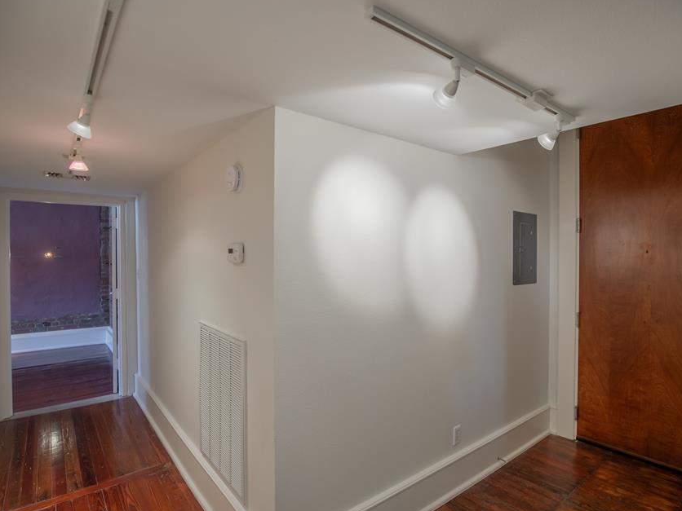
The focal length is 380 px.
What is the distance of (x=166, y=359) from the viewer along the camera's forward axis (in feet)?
10.7

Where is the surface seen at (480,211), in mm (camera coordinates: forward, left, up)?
(2690, -1001, 317)

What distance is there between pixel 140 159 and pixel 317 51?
6.51 feet

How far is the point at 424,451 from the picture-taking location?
7.60 ft

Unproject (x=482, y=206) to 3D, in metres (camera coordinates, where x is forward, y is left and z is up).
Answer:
(2.71, -1.03, 0.35)

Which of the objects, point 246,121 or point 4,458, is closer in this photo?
point 246,121

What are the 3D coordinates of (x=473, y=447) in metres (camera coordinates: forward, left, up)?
(2.59, -0.92, -1.33)

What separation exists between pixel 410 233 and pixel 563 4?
54.1 inches

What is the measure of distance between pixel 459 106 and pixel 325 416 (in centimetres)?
162

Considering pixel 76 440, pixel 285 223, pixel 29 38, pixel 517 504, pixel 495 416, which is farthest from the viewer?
pixel 76 440

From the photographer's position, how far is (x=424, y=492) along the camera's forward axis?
228 cm

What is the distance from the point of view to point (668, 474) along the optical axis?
2.59 m

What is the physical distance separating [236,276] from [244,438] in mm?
847

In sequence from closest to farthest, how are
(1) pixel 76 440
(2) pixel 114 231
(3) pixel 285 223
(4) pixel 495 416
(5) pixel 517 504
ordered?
(3) pixel 285 223 < (5) pixel 517 504 < (4) pixel 495 416 < (1) pixel 76 440 < (2) pixel 114 231

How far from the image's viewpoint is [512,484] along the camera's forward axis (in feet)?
8.32

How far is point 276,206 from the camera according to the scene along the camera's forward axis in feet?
5.69

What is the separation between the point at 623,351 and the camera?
2860mm

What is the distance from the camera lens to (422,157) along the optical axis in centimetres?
233

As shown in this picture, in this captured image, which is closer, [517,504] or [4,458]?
[517,504]

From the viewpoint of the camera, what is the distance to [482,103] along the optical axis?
66.4 inches

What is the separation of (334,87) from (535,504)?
2660mm

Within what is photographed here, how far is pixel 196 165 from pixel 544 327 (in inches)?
122

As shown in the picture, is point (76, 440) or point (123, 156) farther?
point (76, 440)
